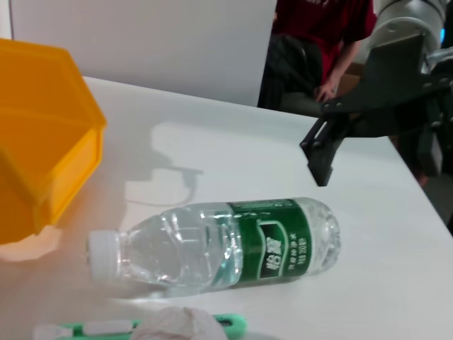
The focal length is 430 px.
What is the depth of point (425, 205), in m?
0.476
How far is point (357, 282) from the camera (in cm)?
34.3
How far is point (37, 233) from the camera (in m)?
0.287
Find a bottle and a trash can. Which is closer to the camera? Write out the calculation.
Bottle: at (226, 244), depth ~ 28.1 cm
Trash can: at (42, 163), depth ~ 38.5 cm
Compare the depths: 28.1 < 38.5
Closer: bottle
